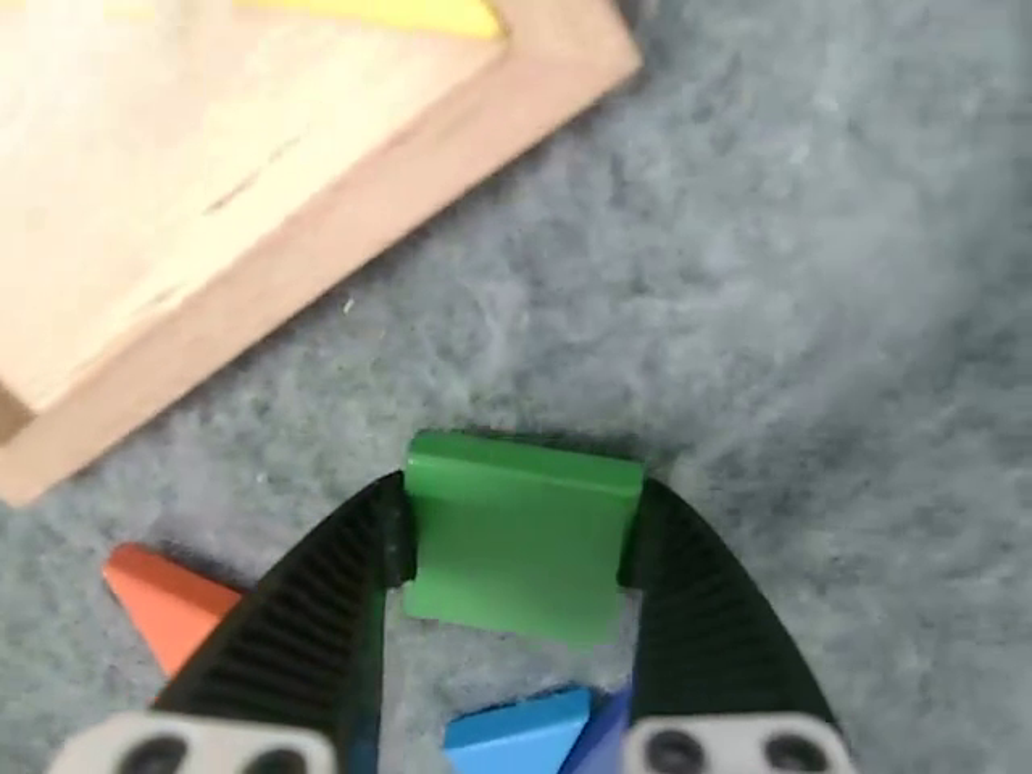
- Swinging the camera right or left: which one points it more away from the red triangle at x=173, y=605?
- Right
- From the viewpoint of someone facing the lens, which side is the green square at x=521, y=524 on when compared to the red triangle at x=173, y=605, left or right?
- Left
